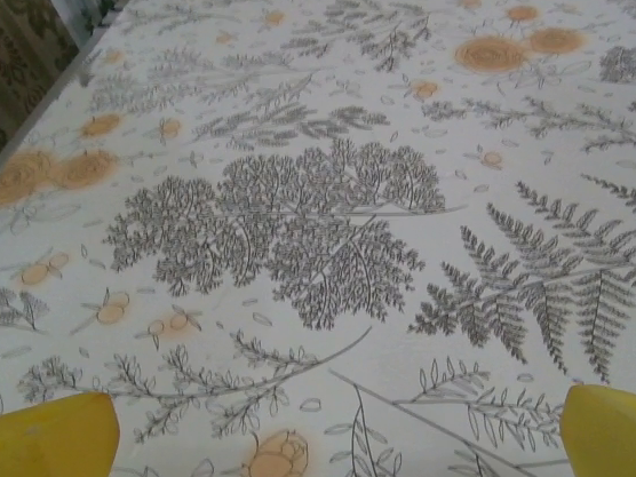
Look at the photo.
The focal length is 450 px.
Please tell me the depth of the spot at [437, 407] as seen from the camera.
142 mm
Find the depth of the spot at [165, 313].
179 mm
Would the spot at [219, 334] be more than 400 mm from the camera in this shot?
Nope
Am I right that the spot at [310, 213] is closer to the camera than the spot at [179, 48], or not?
Yep
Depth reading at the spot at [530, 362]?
148 mm
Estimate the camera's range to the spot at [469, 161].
211 mm
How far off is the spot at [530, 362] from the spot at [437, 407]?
36 mm
